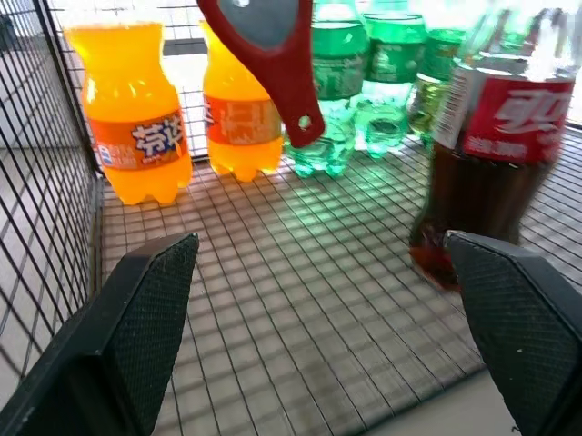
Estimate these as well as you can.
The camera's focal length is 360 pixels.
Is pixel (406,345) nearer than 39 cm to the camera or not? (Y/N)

Y

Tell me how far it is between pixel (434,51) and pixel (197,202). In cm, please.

approx 21.9 cm

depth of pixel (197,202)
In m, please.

Estimated at 0.271 m.

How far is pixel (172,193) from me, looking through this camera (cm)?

It's roughly 26.4 cm from the lens.

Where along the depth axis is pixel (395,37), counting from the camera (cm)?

Pixel (395,37) sits about 27.1 cm away.

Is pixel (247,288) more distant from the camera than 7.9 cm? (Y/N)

Y

